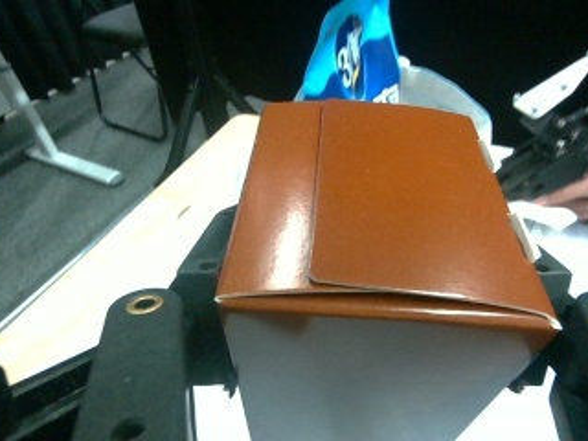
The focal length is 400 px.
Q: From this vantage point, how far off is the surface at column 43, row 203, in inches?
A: 60.4 in, roughly.
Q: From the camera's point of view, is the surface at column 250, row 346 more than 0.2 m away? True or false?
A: False
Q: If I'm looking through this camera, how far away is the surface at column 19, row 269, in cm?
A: Its depth is about 130.3 cm.
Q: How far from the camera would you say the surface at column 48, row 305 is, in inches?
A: Looks like 17.0 in.
